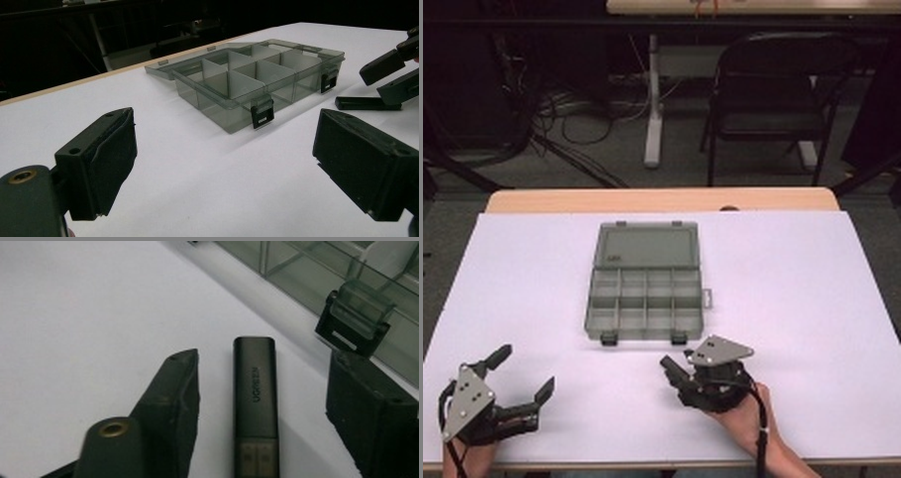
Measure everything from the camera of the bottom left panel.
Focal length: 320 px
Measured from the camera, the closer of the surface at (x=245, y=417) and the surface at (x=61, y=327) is the surface at (x=245, y=417).
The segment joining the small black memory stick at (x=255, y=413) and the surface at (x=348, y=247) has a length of 12.6 centimetres.
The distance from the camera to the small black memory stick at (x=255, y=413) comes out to 11.6 centimetres.
